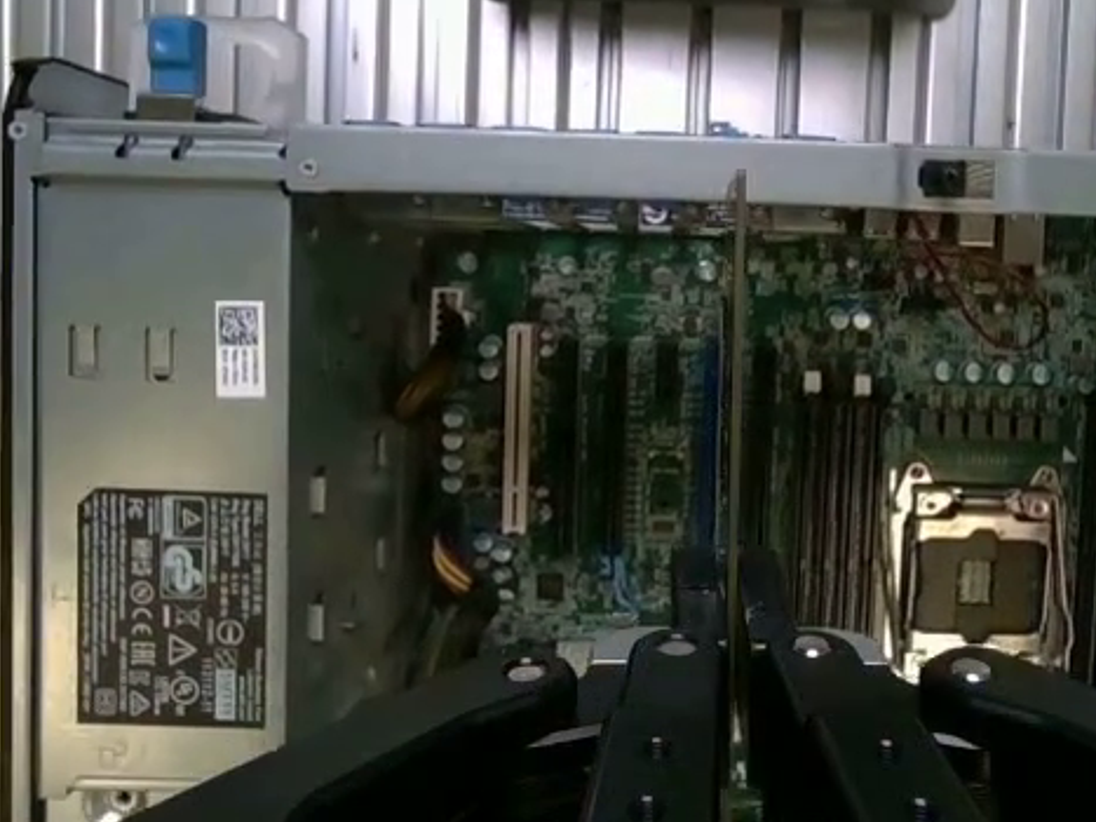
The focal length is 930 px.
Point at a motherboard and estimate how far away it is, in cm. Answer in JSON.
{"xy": [921, 365], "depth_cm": 39.2}
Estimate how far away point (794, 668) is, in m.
0.11
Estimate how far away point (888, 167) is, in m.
0.24
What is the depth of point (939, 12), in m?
0.40
